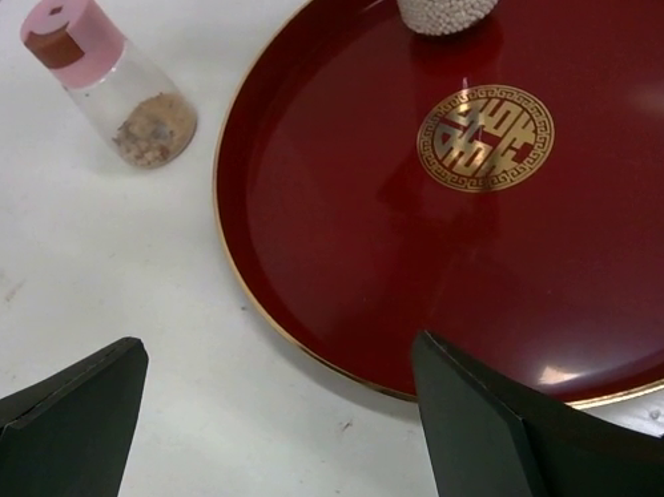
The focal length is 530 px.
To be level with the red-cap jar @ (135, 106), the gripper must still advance 21.3 cm.
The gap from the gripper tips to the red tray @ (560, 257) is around 16.1 cm.
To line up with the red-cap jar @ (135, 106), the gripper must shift left.
